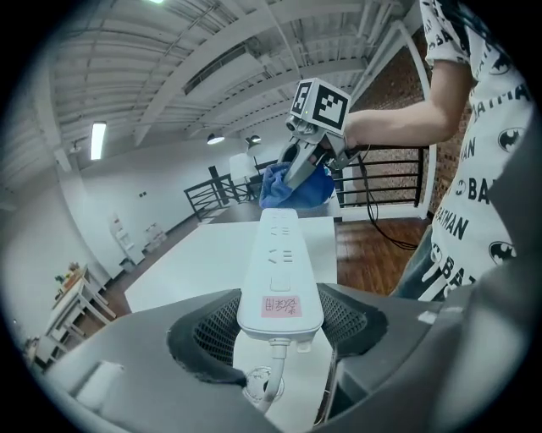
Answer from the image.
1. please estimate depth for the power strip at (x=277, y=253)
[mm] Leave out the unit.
131
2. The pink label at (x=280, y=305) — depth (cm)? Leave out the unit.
8.6
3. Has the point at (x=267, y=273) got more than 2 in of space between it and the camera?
yes
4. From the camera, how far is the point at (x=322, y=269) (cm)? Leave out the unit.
27.8
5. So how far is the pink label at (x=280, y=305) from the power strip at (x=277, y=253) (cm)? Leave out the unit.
5.4
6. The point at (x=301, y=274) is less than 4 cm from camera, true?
no
